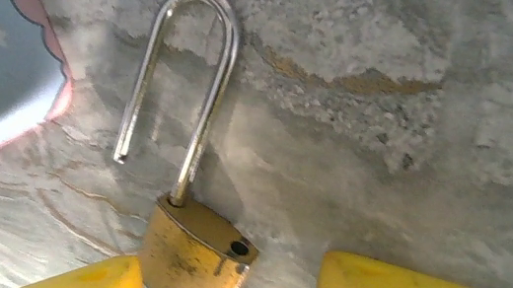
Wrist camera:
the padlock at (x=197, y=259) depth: 9 cm.
